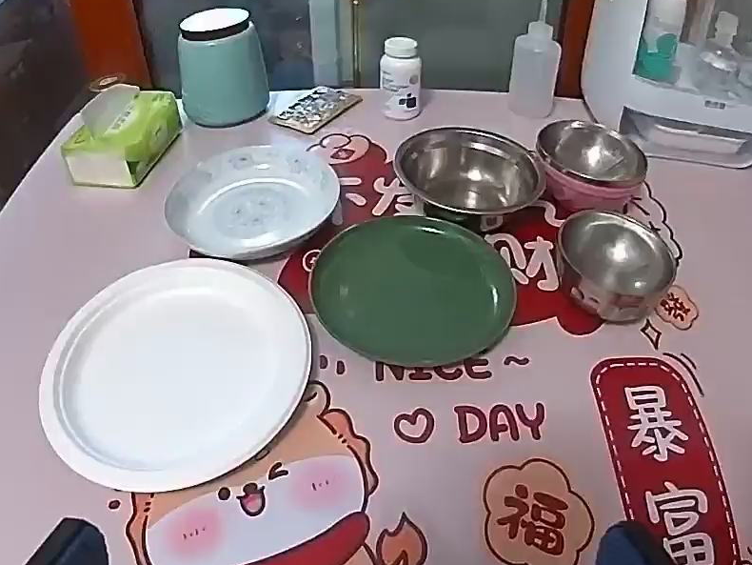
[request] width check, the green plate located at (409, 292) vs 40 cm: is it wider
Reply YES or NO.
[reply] NO
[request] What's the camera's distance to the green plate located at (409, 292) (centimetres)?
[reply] Its depth is about 51 cm.
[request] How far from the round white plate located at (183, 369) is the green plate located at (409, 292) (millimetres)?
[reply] Close to 204 mm.
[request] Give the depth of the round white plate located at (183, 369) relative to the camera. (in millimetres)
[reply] About 468 mm from the camera.
